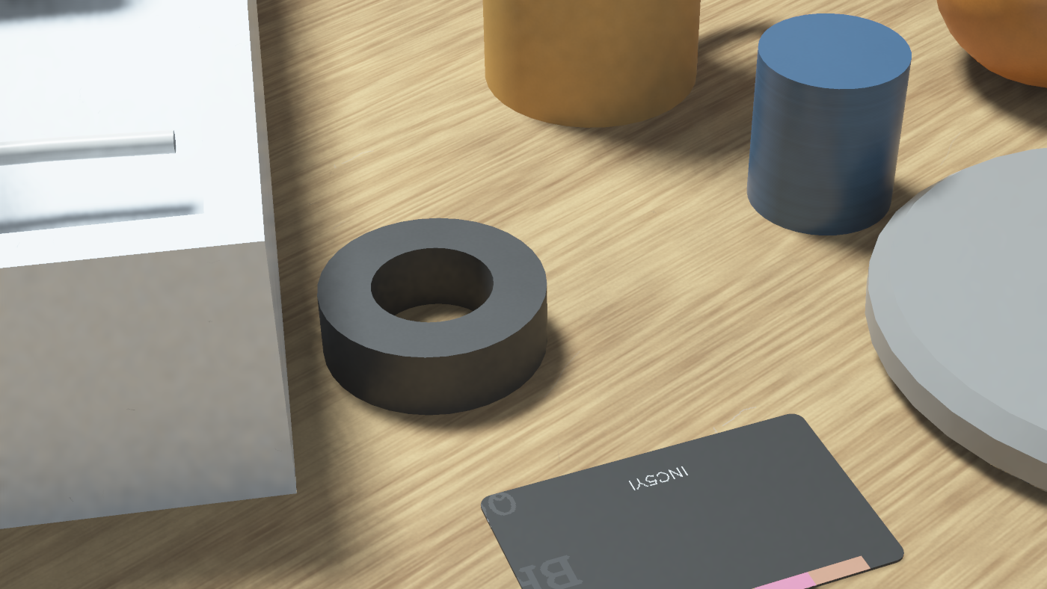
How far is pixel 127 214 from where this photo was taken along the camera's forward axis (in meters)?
0.51

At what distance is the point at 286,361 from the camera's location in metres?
0.46

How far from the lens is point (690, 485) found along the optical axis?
417mm

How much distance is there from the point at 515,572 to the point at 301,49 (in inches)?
9.95

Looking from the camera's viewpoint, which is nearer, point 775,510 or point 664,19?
point 775,510

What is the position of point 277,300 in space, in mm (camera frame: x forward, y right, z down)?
(438, -62, 1)

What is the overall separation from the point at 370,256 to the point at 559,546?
10.3 cm

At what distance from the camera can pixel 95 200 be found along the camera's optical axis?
51.2 centimetres

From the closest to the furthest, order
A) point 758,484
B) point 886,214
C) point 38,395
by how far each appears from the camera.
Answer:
point 38,395
point 758,484
point 886,214

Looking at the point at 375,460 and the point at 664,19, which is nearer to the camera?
the point at 375,460

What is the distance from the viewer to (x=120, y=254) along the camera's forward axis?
36.9 cm

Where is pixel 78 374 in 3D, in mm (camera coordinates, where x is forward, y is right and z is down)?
(386, -99, 18)

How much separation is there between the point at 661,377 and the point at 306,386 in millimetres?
92

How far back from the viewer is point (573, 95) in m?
0.54

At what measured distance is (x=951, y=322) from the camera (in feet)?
1.44

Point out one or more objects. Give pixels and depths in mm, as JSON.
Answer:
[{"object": "card", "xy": [697, 518], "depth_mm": 408}]

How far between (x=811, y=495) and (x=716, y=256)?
0.10 m

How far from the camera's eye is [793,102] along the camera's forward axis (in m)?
0.48
